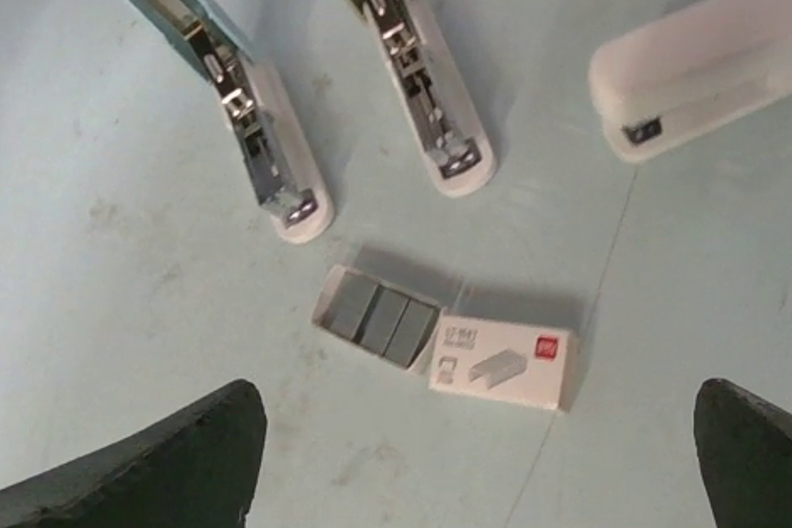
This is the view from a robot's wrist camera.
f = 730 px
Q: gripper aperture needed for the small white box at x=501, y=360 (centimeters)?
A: Roughly 2.9 cm.
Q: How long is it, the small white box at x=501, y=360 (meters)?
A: Approximately 0.057 m.
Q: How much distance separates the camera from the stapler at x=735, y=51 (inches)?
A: Its depth is about 9.7 in.
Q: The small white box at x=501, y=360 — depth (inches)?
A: Looks like 11.1 in.
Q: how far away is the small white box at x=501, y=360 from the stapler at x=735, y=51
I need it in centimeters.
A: They're about 13.8 cm apart.
